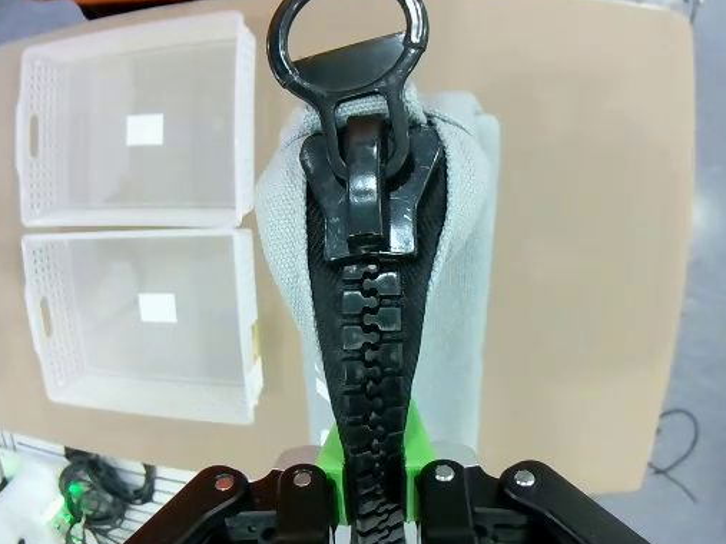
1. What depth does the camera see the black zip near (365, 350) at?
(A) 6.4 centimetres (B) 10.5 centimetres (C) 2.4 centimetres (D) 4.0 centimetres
B
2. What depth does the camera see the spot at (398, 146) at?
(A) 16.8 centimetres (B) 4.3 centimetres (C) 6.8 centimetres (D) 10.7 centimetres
D
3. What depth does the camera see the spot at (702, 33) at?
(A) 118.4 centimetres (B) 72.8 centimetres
A
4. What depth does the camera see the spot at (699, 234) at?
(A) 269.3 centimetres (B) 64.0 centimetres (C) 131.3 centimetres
C
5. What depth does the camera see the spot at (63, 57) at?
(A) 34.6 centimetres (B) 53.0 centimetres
B
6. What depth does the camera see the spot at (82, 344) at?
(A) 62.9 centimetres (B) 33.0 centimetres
A
